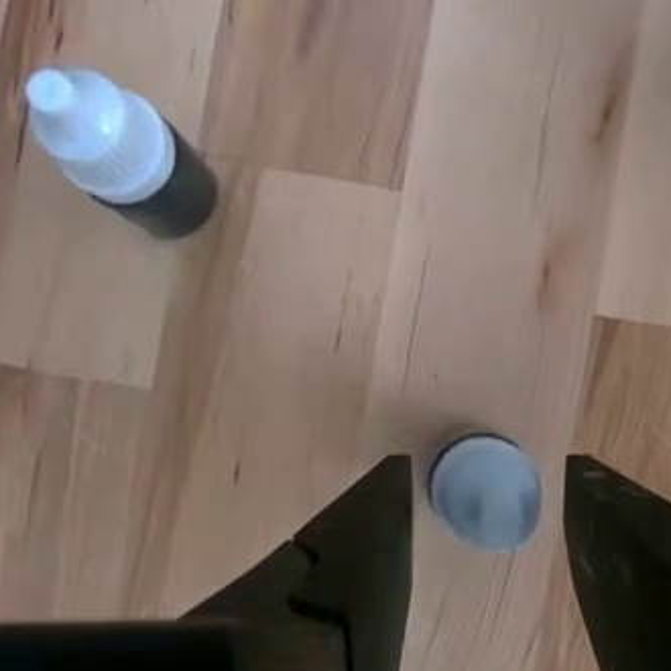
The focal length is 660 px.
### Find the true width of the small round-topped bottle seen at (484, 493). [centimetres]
2.0 centimetres

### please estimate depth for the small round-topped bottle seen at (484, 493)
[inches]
4.1 inches

